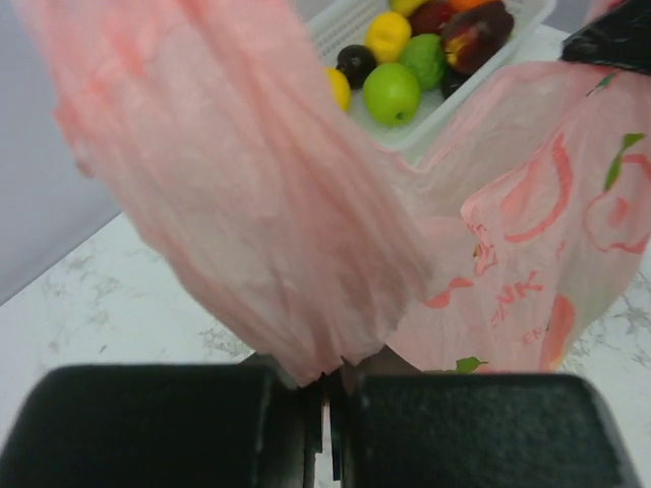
which nearer the point at x=549, y=259 or the point at x=55, y=322: the point at x=549, y=259
farther-by the point at x=67, y=180 vs the point at x=570, y=360: 13.4 centimeters
the point at x=229, y=379 z distance from camera: 3.4 centimeters
